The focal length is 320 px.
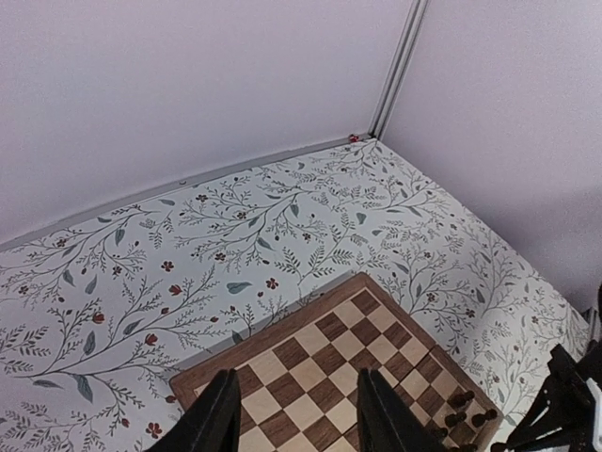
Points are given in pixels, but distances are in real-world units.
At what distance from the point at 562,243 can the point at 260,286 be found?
25.43 inches

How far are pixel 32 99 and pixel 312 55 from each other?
48.0 centimetres

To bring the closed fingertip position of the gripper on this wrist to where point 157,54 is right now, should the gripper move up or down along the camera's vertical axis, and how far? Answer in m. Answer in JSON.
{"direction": "up", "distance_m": 0.284}

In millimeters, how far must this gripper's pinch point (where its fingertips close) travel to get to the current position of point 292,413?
229

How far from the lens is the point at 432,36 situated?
24.85 inches

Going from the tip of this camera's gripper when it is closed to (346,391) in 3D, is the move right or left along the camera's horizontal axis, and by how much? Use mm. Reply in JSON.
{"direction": "right", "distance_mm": 51}

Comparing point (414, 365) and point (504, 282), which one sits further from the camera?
point (504, 282)

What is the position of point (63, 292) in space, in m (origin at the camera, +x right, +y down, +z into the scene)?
(-0.302, 0.091, 0.331)

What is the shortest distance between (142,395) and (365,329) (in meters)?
0.266

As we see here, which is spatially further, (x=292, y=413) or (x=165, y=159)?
(x=165, y=159)

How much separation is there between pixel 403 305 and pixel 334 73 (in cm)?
47.7

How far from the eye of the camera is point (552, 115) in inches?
19.08

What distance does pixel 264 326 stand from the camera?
0.372 meters

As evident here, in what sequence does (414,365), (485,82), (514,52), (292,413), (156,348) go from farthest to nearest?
(485,82) → (514,52) → (414,365) → (156,348) → (292,413)

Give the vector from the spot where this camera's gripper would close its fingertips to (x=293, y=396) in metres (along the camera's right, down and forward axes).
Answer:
(-0.005, 0.125, 0.198)

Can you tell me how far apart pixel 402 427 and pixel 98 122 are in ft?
1.581

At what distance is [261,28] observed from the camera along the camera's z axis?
0.452 metres

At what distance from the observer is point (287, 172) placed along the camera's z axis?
1.983 ft

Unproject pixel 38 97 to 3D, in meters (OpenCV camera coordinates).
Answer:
(-0.333, -0.159, 0.296)

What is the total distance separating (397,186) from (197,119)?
0.421m

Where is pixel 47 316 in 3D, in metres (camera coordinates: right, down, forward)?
(-0.310, 0.118, 0.301)

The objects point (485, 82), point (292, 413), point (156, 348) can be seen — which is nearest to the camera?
point (292, 413)

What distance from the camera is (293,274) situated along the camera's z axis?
1.432ft

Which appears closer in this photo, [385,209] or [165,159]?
[165,159]

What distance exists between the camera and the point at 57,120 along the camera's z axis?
1.097ft

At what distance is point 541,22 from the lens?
0.426 meters

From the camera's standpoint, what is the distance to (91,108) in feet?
1.186
